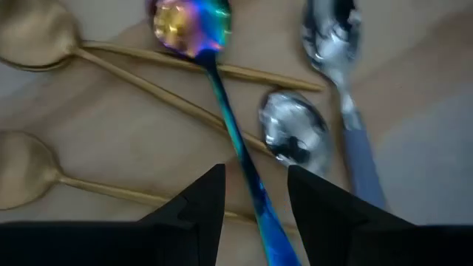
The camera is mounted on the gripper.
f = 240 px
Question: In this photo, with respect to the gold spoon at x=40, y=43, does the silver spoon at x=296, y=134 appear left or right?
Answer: Right

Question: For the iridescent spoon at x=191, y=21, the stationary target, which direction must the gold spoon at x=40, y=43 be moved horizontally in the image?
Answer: Right

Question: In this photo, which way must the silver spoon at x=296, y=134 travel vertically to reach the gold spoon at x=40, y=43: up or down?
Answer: Up

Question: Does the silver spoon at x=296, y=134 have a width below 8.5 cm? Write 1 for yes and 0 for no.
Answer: 1

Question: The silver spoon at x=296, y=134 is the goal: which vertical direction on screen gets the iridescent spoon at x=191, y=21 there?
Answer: Down

